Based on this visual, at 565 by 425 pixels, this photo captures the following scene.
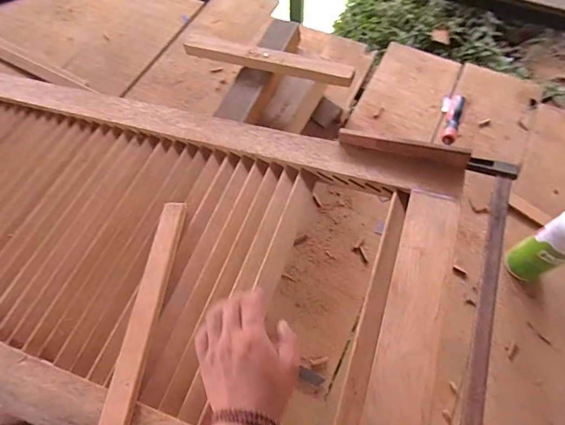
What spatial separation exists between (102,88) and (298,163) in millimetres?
654

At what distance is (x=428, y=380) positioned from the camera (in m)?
0.425

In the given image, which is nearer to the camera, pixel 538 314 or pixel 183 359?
pixel 183 359

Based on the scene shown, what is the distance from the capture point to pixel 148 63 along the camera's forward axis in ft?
3.300

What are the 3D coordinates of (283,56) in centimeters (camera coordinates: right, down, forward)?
(0.3, -29.8, 73.1)

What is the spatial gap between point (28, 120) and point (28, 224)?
0.249 m

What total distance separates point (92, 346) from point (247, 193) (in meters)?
0.294

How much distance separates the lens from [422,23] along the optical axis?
2.237 m

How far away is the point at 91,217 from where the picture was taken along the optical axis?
59.3cm

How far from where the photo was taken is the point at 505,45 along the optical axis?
2279 millimetres

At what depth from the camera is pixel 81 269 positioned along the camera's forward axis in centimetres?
54.8

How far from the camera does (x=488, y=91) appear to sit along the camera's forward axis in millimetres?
924

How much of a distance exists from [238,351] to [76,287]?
0.952ft

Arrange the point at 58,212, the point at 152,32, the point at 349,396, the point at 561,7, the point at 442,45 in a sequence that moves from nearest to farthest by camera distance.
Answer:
1. the point at 349,396
2. the point at 58,212
3. the point at 152,32
4. the point at 561,7
5. the point at 442,45

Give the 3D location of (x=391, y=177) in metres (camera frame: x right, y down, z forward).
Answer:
(0.163, -0.052, 0.572)

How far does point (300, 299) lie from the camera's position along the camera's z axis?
2.326 ft

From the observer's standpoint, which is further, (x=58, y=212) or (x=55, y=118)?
(x=55, y=118)

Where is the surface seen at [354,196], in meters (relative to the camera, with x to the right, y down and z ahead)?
(0.151, -0.034, 0.803)

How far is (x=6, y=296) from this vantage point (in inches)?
21.04

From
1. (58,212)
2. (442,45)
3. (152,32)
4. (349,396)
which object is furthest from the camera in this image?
(442,45)

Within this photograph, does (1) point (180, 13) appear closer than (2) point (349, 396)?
No

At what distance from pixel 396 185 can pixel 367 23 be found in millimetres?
2097

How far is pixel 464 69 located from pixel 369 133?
31.8cm
